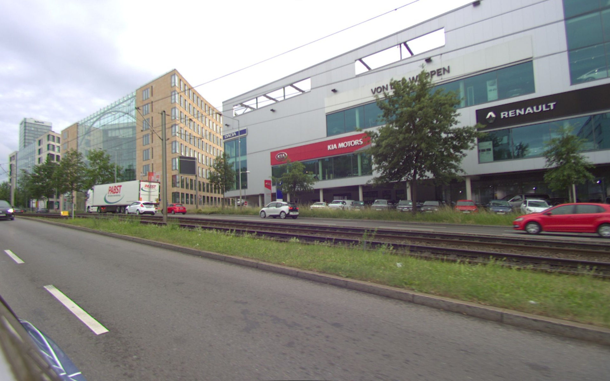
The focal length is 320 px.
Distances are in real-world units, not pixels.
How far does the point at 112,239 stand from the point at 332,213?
775 inches

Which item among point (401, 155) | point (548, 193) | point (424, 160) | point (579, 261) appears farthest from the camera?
point (548, 193)

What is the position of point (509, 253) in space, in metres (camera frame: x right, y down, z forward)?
(5.05, 1.50, 7.65)

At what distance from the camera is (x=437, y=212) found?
2387 cm

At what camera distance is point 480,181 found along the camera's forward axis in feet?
127

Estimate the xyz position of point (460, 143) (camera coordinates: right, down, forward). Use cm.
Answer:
(1198, -334, 2367)

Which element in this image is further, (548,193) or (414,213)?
(548,193)

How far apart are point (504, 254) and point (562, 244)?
3684 mm

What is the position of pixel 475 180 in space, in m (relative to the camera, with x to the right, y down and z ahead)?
(21.54, -1.09, 38.94)

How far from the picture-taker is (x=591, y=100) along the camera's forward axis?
83.7ft

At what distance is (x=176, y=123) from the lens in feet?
217

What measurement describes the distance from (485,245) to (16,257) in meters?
13.2

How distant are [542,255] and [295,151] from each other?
3820 centimetres

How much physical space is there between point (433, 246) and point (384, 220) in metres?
15.6

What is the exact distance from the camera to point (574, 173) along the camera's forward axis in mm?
18116

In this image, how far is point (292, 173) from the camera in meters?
30.8

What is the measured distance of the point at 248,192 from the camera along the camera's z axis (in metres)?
51.6

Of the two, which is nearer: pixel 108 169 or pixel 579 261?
pixel 579 261

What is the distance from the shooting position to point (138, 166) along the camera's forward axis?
74064 millimetres

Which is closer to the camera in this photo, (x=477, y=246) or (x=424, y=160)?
(x=477, y=246)

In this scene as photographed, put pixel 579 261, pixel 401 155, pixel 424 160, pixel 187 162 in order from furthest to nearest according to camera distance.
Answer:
pixel 187 162
pixel 401 155
pixel 424 160
pixel 579 261

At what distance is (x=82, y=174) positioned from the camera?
72043 millimetres

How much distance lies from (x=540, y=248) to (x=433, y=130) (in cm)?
1553
